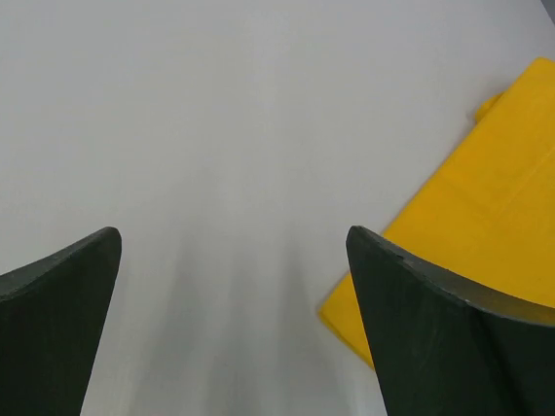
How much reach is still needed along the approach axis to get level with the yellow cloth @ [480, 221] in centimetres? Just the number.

5.1

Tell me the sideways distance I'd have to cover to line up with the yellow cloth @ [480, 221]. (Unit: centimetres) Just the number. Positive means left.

-14.9

